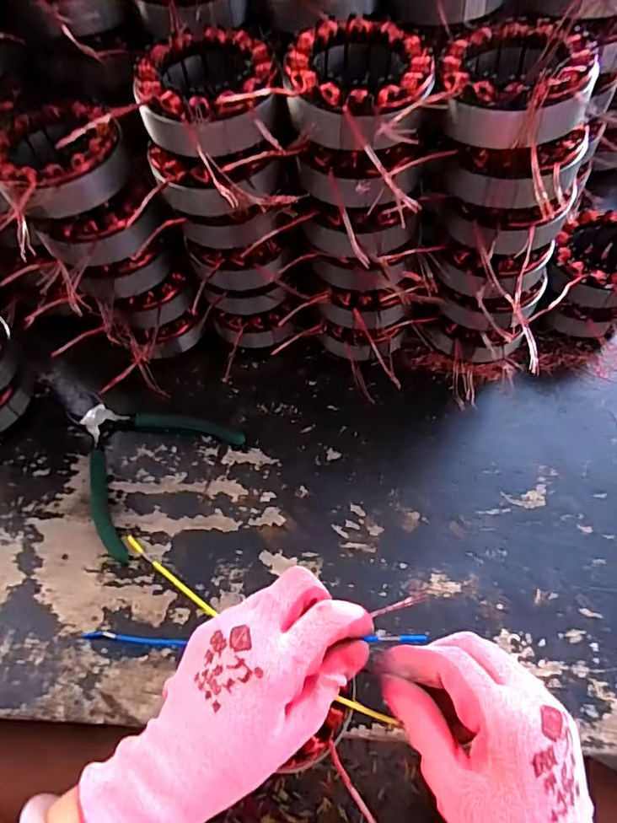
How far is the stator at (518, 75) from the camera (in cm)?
29.0
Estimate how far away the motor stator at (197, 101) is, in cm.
30.3
